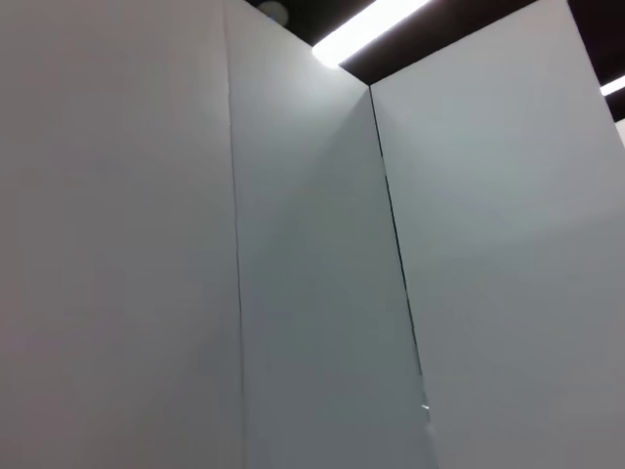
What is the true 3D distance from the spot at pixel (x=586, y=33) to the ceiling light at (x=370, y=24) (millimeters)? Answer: I'd say 1497 millimeters.
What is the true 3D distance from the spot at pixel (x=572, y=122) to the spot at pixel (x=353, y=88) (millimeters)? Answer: I'd say 429 millimeters.
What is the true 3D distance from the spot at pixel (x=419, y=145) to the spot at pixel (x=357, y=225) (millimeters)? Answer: I'd say 236 millimeters.
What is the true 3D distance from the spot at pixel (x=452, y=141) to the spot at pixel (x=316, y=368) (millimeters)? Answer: I'd say 534 millimeters.
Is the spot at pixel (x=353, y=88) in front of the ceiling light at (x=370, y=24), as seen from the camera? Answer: Yes
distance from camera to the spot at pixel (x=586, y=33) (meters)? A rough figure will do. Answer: Looks like 3.74 meters.
